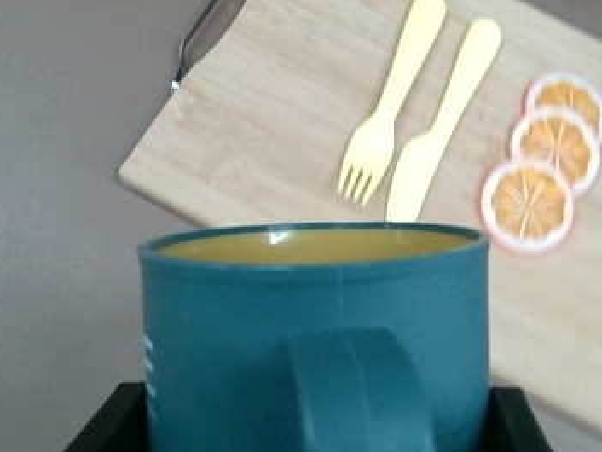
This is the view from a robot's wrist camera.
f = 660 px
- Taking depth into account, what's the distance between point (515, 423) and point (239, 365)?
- 2.4in.
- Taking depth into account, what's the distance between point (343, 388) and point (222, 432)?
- 1.0in.
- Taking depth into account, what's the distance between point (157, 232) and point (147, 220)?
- 0.4in.
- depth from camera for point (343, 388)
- 4.1in.
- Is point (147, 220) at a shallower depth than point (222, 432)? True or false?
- False.
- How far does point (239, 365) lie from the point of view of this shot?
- 4.5in.
